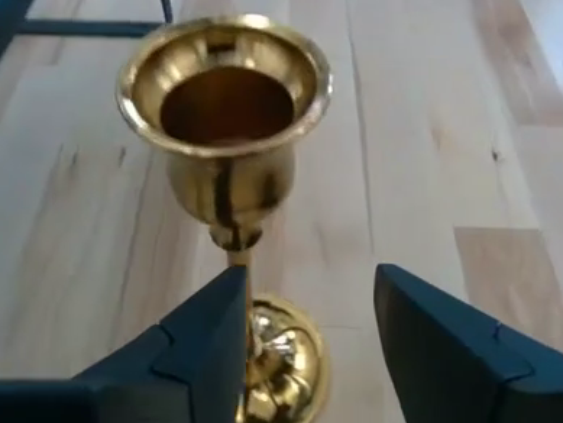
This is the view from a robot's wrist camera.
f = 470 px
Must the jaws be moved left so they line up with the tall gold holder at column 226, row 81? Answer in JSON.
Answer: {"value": true}
